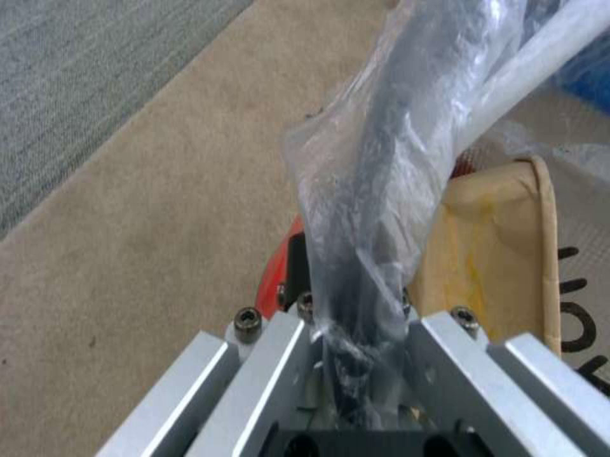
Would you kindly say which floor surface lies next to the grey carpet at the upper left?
A brown or tan floor surface lies next to the grey carpet.
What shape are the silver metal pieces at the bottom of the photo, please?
Long, straight bars
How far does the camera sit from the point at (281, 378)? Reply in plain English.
Relative to the camera, the point at (281, 378) sits at a depth of 74 mm.
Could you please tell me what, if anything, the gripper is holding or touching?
The gripper has crumpled clear plastic between its fingers.
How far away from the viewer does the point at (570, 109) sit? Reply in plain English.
The camera sees the point at (570, 109) at a depth of 151 mm.
